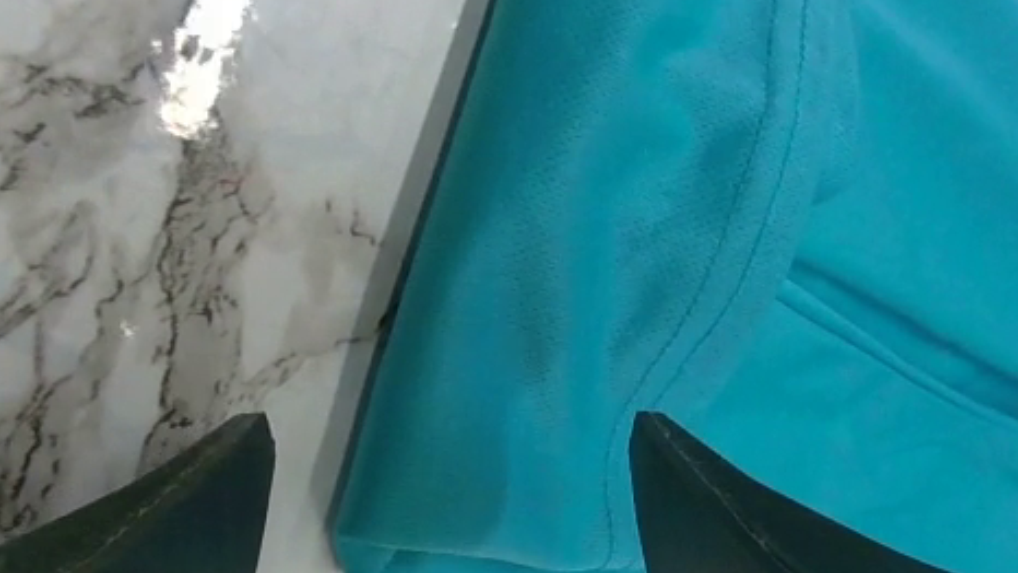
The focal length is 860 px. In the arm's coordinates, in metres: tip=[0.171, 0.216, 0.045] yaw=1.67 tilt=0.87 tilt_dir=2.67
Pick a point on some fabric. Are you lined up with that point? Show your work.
Fabric: pixel (785, 182)
Spot straight below the gripper: (403, 410)
Gap right in the image ≈ 0.079 m
Gap up in the image ≈ 0.041 m
Image right, in the arm's axes = (cos(yaw), sin(yaw)) = (cos(1.67), sin(1.67)) = (-0.099, 0.995)
Image up, in the arm's axes = (-sin(yaw), cos(yaw)) = (-0.995, -0.099)
Move = gap right × image right + gap up × image up = 0.079 × (-0.099, 0.995) + 0.041 × (-0.995, -0.099) = (-0.049, 0.075) m
Goal = tip + move = (0.171, 0.216) + (-0.049, 0.075) = (0.122, 0.291) m
Distance to move = √((-0.049)² + 0.075²) = 0.090 m
Lined up (within 0.02 m)? 0.090 ≥ 0.02, so no
